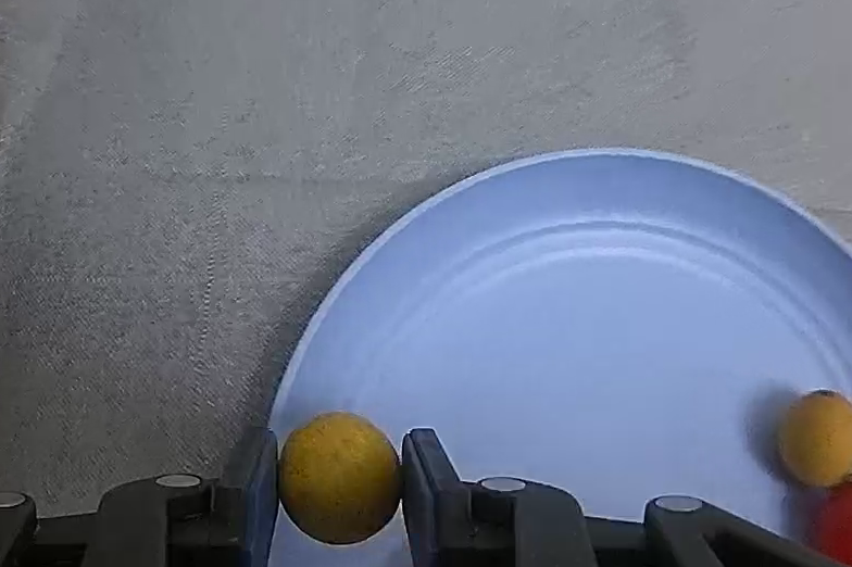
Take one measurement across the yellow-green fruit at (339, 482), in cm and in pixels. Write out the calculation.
Actual size ≈ 2.2 cm
Edges: (339, 412), (339, 544)
Apparent size = 544 - 412 = 132 px
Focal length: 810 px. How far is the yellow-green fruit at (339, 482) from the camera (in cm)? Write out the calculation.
Distance from the camera = focal length * actual size / apparent size = 810 * 2.2 / 132 = 13.5 cm
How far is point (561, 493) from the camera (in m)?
0.101
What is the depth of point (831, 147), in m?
0.253
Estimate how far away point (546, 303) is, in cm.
21.7
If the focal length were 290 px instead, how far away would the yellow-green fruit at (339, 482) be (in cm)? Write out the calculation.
Distance from the camera = focal length * actual size / apparent size = 290 * 2.2 / 132 = 4.8 cm
